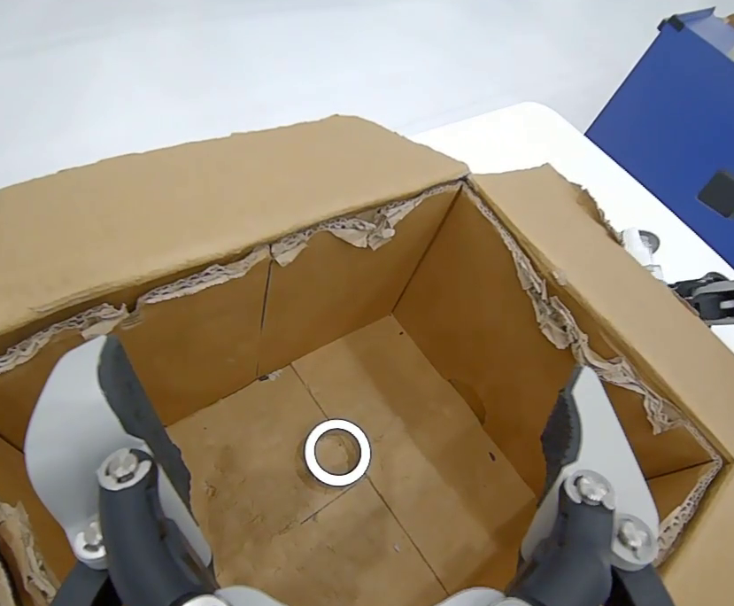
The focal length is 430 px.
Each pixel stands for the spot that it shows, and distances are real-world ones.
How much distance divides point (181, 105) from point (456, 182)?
5.093ft

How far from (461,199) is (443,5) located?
2.995 m

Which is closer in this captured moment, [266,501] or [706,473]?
[706,473]

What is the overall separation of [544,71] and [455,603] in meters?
3.051

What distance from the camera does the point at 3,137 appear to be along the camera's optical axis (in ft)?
4.068

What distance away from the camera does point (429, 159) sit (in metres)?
0.293

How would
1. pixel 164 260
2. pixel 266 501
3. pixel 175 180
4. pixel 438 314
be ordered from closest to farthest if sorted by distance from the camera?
pixel 164 260 → pixel 175 180 → pixel 266 501 → pixel 438 314

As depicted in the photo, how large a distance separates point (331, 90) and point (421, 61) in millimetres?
642

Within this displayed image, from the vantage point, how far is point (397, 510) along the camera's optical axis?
0.304 m

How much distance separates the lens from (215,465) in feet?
0.944

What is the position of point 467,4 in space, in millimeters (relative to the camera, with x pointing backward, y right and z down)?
(-2826, 630, -1878)

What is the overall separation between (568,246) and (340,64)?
2007mm

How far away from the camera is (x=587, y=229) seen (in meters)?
0.325

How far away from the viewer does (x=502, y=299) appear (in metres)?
0.303

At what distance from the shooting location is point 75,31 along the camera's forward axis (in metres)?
1.621

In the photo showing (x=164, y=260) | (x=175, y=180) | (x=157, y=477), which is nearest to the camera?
(x=157, y=477)

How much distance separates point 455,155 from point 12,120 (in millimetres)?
1439

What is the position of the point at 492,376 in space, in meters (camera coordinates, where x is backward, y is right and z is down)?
(-0.338, 0.101, 0.059)

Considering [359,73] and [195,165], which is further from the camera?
[359,73]

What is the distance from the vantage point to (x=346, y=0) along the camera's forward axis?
7.865 feet

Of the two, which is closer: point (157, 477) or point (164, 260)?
point (157, 477)

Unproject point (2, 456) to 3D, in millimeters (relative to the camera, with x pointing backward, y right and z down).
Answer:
(-158, -150, 62)

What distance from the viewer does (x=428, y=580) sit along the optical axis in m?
0.280
